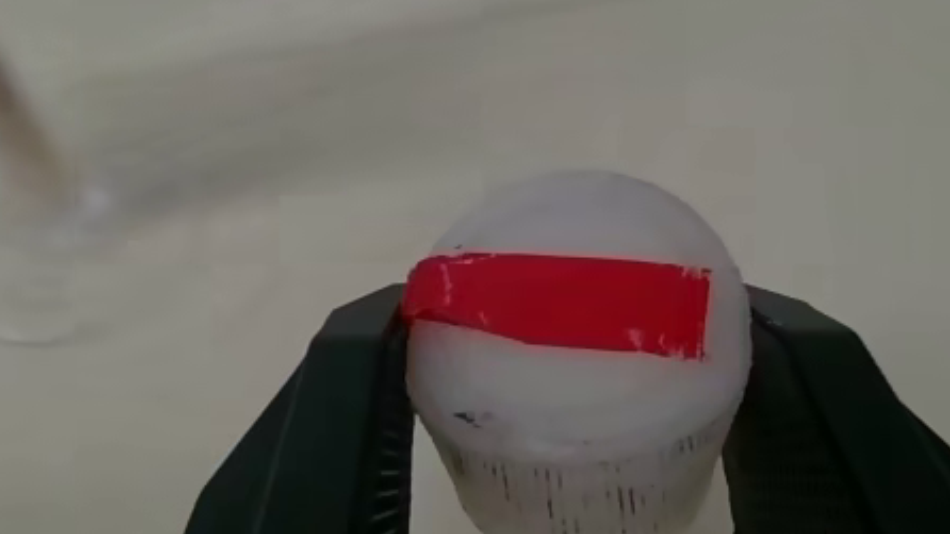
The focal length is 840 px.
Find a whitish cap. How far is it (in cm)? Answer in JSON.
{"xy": [582, 454], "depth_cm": 7.0}
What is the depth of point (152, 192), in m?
0.250
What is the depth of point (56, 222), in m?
0.245
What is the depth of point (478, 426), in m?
0.074
